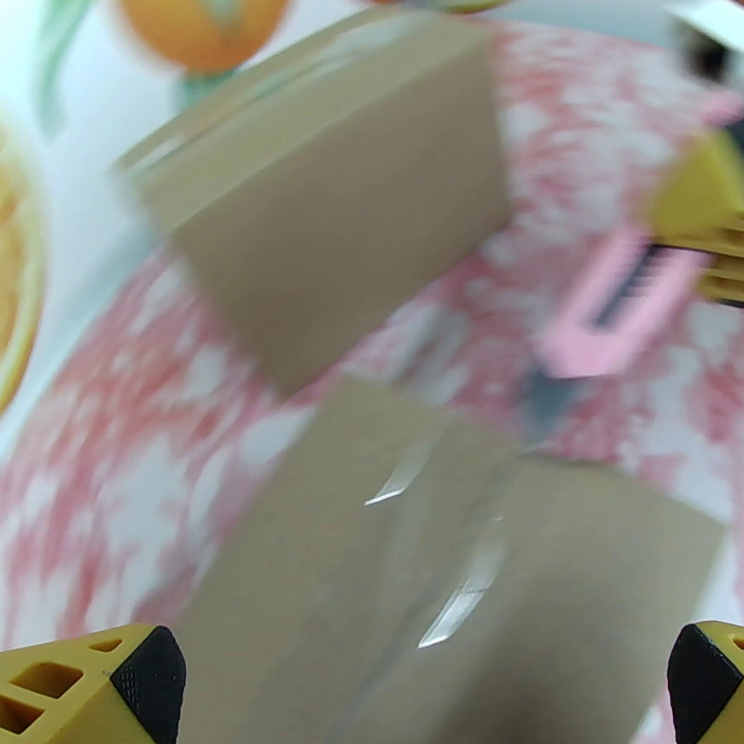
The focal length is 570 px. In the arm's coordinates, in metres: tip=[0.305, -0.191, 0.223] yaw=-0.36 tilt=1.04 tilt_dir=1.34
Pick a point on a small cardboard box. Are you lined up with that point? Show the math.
Small cardboard box: at (435, 620)
Spot straight below the gripper: (440, 663)
Gap right in the picture ≈ -0.001 m
Gap up in the picture ≈ 0.012 m
Picture right, in the arm's axes = (cos(yaw), sin(yaw)) = (cos(-0.36), sin(-0.36)) = (0.936, -0.352)
Picture up, in the arm's axes = (-sin(yaw), cos(yaw)) = (0.352, 0.936)
Move = gap right × picture right + gap up × picture up = -0.001 × (0.936, -0.352) + 0.012 × (0.352, 0.936) = (0.003, 0.012) m
Goal = tip + move = (0.305, -0.191) + (0.003, 0.012) = (0.308, -0.179) m
Distance to move = √(0.003² + 0.012²) = 0.012 m
Lined up (within 0.02 m)? 0.012 < 0.02, so yes
